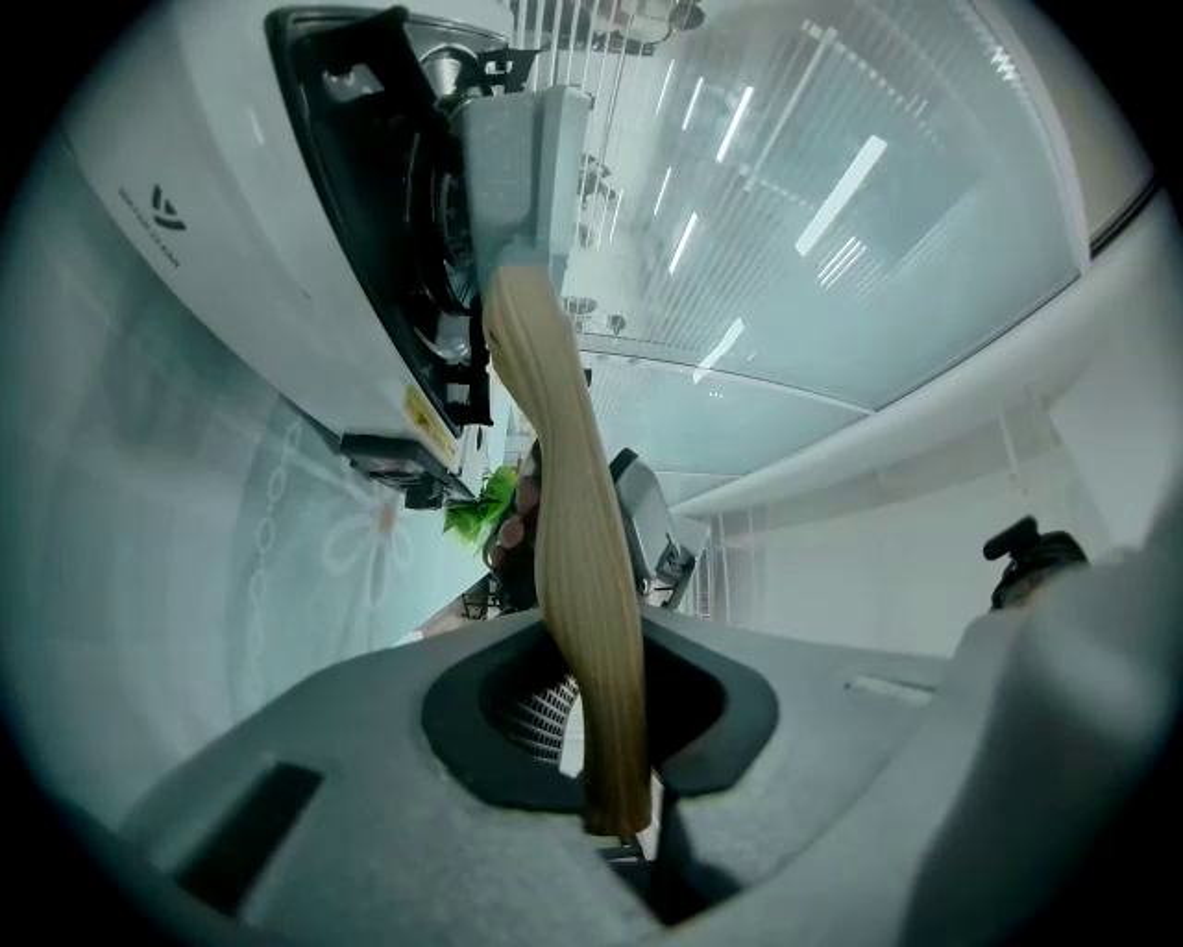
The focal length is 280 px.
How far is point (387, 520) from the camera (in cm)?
20.6
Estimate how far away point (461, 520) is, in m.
0.361
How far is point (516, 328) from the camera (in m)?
0.080
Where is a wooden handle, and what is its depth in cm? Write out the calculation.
Pixel: (581, 553)
Opposite edges: (536, 556), (623, 538)
Size in pixels = √((623 − 536)² + (556 − 538)²) = 89 px
Actual size ≈ 2.5 cm
Depth = focal length × actual size / size in pixels = 280 × 2.5 / 89 = 7.9 cm
